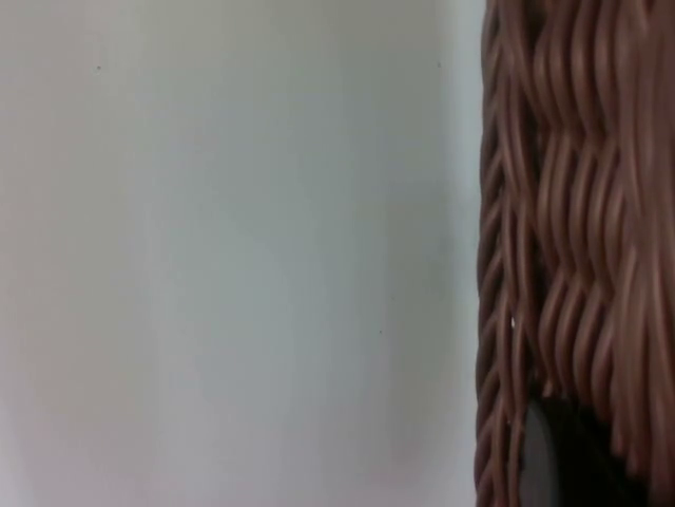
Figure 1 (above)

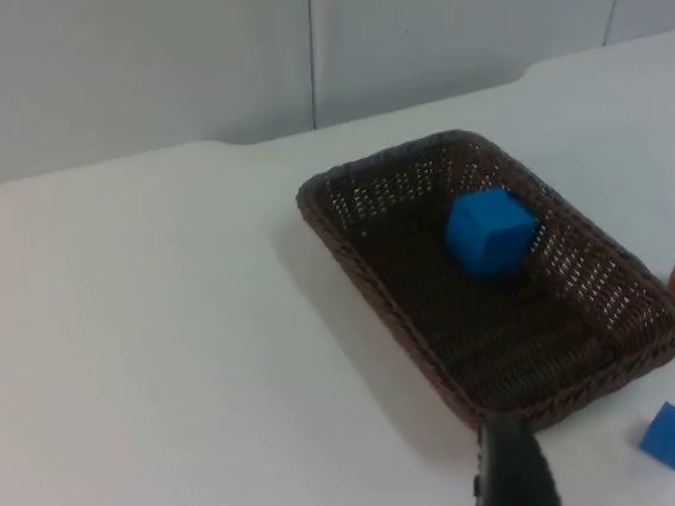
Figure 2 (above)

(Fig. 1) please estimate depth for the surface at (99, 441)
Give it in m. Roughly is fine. 0.25
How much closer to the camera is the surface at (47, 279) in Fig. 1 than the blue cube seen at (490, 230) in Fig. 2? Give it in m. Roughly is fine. 0.34
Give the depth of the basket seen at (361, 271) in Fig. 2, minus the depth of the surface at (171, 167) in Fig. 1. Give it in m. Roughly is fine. 0.29
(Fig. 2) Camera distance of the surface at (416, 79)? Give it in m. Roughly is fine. 0.85
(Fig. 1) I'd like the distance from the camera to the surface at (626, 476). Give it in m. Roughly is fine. 0.11
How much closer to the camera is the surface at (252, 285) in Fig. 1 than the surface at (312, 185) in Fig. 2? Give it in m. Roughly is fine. 0.34
